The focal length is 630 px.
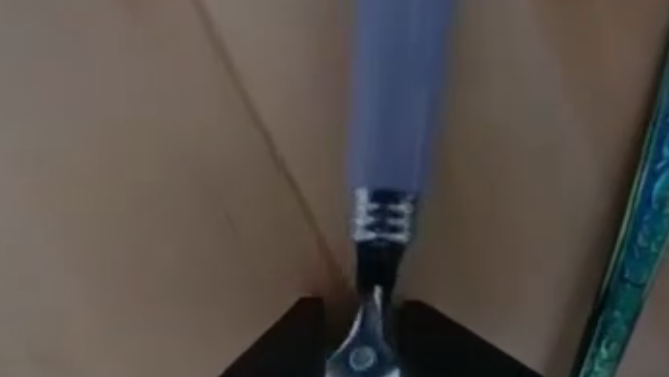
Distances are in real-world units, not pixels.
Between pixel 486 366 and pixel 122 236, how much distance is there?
0.215 feet

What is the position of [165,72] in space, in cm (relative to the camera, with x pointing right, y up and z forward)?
(-2.8, 1.9, 10.3)

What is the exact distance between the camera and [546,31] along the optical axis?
0.331 feet

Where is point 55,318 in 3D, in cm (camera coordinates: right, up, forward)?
(-5.2, -2.4, 11.2)

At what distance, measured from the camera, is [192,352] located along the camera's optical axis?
0.371 feet

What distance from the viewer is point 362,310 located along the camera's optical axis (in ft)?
0.35

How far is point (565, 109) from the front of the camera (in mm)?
103

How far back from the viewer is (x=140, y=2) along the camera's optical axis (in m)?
0.10

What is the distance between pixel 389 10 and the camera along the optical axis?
0.10 meters

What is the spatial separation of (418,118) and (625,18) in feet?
0.12

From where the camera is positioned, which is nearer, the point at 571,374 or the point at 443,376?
the point at 443,376

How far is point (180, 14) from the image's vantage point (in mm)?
101

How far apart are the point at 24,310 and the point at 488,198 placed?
0.09 meters

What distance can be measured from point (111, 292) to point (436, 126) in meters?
0.06

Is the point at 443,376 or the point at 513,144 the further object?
the point at 513,144

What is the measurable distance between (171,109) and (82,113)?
0.01 meters

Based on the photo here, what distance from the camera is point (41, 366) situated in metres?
0.11

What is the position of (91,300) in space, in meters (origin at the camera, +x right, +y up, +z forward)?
(-0.044, -0.020, 0.111)

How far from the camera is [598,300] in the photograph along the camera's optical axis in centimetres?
10.9

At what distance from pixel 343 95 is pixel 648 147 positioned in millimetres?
50
